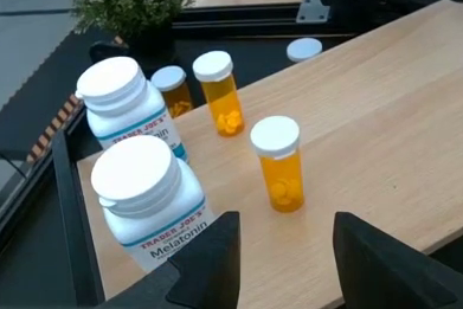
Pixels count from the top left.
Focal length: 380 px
Input: If someone at the camera is told to take the rightmost of the two, which do they pick, the white-capped bottle seen at [126, 114] or the small round white bottle cap seen at [274, 136]?
Output: the small round white bottle cap
Input: For someone opposite the camera, to bring the white-capped bottle seen at [126, 114] closer to the small round white bottle cap seen at [274, 136], should I say move it to your left or right?
Output: left
